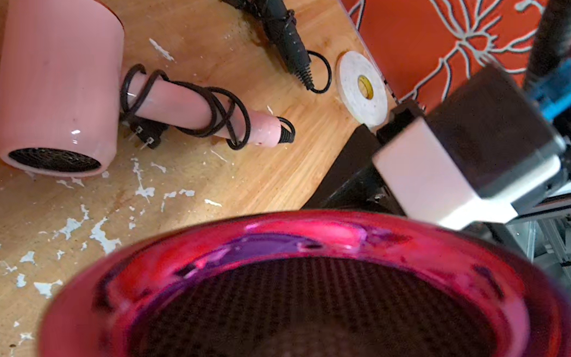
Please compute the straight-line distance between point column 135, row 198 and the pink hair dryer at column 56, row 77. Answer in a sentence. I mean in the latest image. The straight-line distance between point column 135, row 198 and the pink hair dryer at column 56, row 77 is 115 millimeters.
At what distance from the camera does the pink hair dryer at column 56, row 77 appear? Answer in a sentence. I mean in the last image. The depth of the pink hair dryer at column 56, row 77 is 258 millimeters.
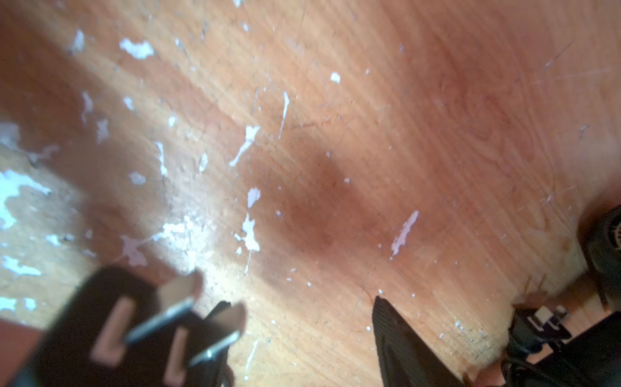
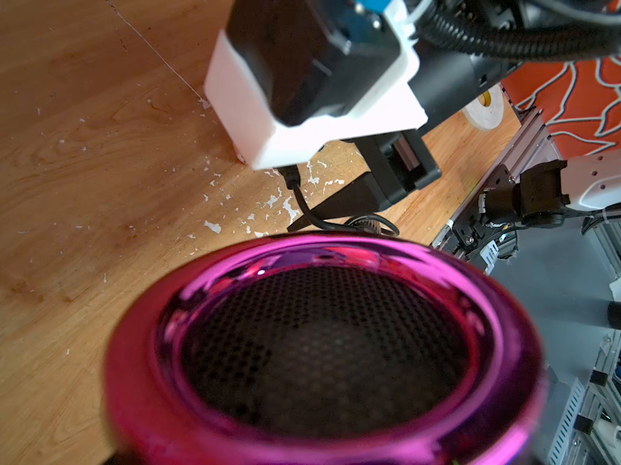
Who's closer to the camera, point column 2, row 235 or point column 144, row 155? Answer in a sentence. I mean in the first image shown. Comparing how far point column 2, row 235 and point column 144, row 155 are from the camera, the nearer is point column 2, row 235.
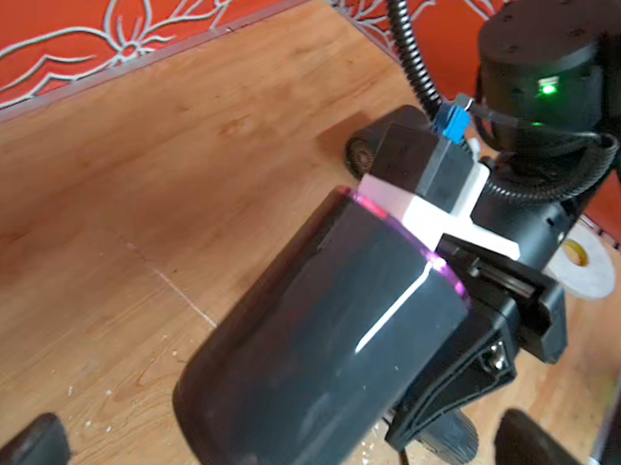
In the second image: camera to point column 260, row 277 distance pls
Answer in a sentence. Point column 260, row 277 has a depth from the camera of 122 millimeters.
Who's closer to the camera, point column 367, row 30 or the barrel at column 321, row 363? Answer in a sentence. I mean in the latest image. Comparing how far point column 367, row 30 and the barrel at column 321, row 363 are from the camera, the nearer is the barrel at column 321, row 363.
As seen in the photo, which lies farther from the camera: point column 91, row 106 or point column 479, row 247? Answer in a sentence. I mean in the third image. Comparing point column 91, row 106 with point column 479, row 247, the object at greater depth is point column 479, row 247.
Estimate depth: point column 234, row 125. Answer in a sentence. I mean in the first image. The camera is separated from point column 234, row 125 by 368 millimeters.
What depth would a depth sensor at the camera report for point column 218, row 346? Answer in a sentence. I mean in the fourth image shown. Measured from the camera, point column 218, row 346 is 154 millimeters away.
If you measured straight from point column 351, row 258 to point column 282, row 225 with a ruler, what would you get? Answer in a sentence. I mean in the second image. Point column 282, row 225 lies at a distance from point column 351, row 258 of about 47 millimeters.
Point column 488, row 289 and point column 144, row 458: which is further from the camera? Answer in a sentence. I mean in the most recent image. Of the pair point column 488, row 289 and point column 144, row 458, the one farther out is point column 144, row 458.
